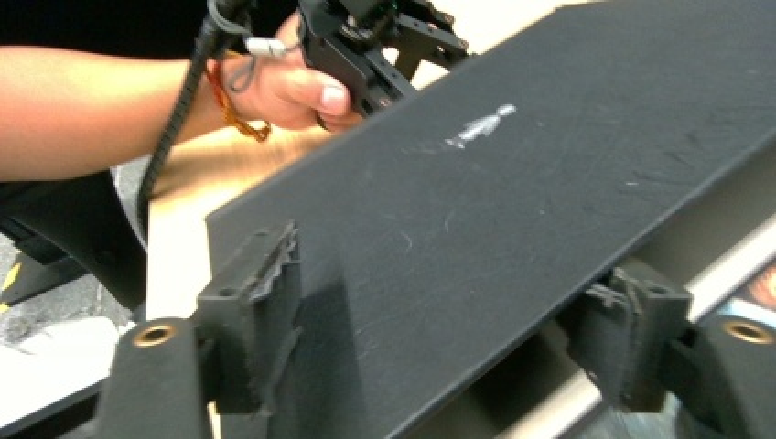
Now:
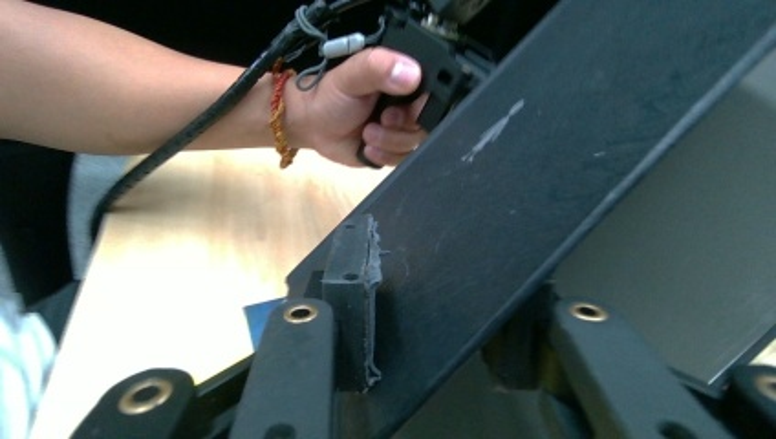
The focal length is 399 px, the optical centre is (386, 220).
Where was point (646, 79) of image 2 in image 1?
moved
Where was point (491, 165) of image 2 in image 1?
moved
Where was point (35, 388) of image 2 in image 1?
hidden
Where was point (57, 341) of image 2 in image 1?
hidden
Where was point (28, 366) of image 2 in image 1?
hidden
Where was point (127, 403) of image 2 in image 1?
on the gripper
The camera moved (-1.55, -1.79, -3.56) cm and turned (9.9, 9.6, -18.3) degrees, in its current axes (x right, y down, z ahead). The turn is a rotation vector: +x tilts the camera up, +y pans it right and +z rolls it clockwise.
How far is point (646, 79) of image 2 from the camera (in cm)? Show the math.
Same point in image 1: it moved, so can't triangulate
Estimated depth: about 7.9 cm
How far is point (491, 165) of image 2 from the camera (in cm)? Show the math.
Same point in image 1: it moved, so can't triangulate
Estimated depth: about 9.7 cm
